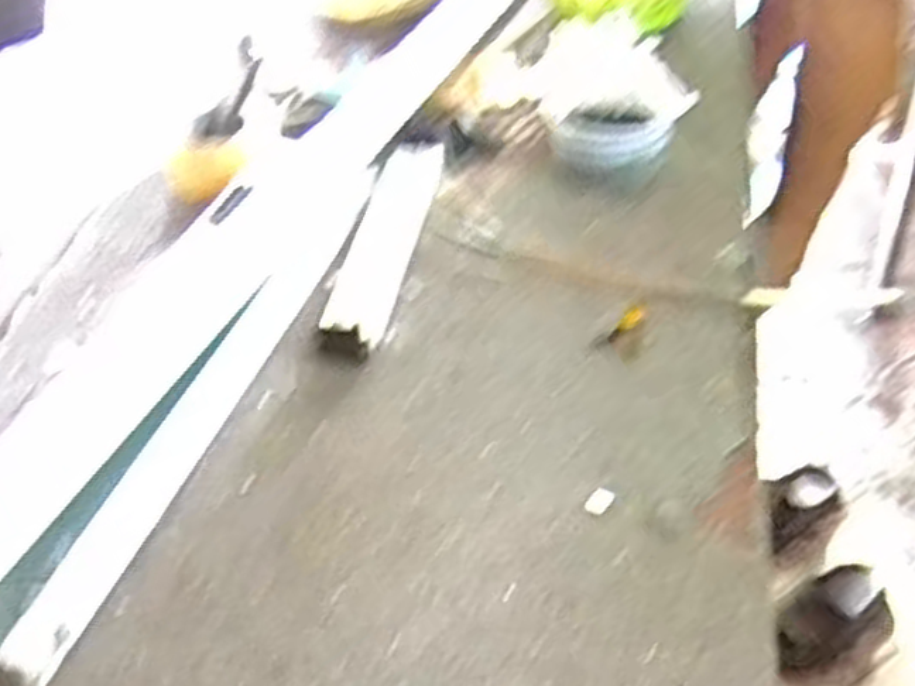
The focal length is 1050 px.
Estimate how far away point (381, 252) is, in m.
0.910
